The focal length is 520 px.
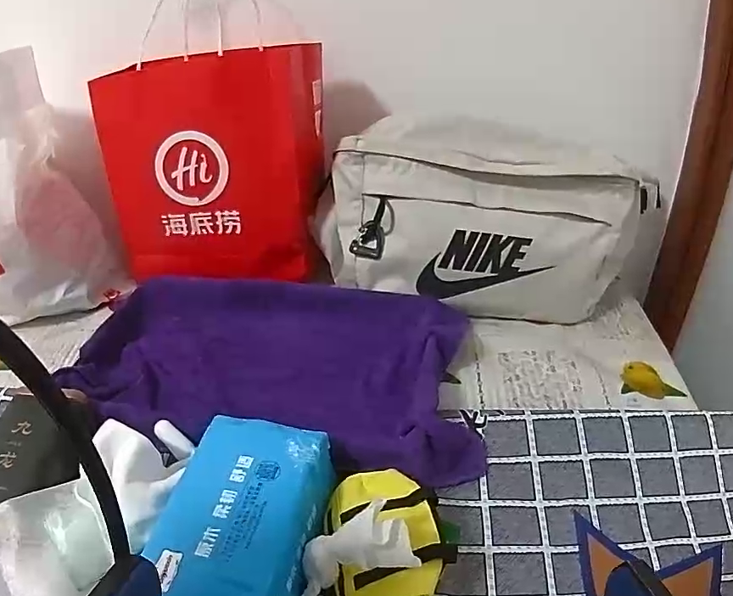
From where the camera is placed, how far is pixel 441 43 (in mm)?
579

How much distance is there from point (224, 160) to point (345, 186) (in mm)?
129

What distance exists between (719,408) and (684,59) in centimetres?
47.9

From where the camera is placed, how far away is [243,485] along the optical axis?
0.30 meters

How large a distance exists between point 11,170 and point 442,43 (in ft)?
1.64

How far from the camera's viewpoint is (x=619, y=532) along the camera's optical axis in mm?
325

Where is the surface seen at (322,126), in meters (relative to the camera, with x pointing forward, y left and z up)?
(0.583, 0.050, 0.201)

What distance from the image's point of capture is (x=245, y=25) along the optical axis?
1.859 ft

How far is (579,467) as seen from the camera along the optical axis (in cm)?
37.0

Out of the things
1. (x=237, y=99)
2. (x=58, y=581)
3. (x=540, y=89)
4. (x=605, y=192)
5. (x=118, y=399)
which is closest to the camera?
(x=58, y=581)

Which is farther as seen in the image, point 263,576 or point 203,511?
point 203,511

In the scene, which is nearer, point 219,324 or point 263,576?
point 263,576

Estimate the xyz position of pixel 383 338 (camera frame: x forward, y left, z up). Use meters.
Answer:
(0.503, -0.017, -0.039)

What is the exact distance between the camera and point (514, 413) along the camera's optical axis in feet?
1.36

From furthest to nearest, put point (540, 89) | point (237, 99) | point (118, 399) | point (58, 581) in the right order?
point (540, 89), point (237, 99), point (118, 399), point (58, 581)

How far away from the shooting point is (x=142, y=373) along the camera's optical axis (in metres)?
0.45

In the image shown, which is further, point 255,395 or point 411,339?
point 411,339

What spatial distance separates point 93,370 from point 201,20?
432 mm

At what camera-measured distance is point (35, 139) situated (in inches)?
18.61

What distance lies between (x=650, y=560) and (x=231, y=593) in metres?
0.29

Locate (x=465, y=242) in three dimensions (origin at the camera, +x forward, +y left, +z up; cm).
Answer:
(51.6, -9.7, 5.7)

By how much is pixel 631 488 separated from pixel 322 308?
33.9 cm

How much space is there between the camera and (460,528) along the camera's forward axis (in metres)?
0.33
